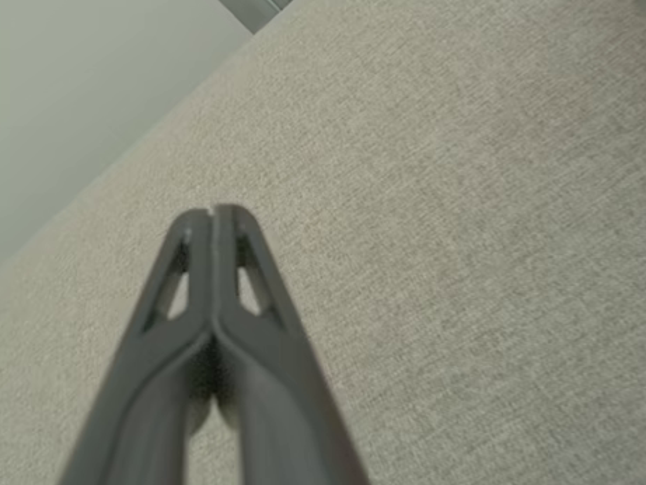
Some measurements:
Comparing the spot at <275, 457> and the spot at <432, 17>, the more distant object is the spot at <432, 17>.
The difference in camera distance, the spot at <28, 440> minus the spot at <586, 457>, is 14.6 centimetres.
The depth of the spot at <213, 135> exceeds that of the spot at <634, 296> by 19.2 centimetres.
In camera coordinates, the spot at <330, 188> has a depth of 29.2 centimetres.
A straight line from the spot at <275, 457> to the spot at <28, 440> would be 30.9 centimetres long.
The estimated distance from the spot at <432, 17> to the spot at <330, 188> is 9.3 centimetres.
